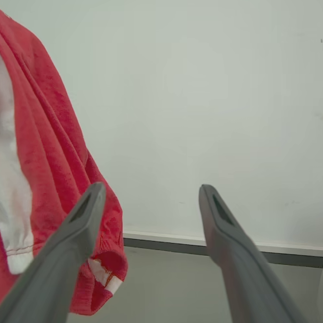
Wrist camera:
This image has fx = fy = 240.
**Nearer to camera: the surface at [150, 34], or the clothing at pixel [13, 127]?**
The clothing at pixel [13, 127], by the look of it.

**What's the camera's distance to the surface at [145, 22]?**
Close to 22.7 inches.

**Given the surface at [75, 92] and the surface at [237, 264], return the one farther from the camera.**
I'd go with the surface at [75, 92].

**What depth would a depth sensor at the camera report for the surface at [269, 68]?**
Looks like 21.1 inches.

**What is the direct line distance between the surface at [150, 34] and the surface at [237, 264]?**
Estimated: 24.2 inches.

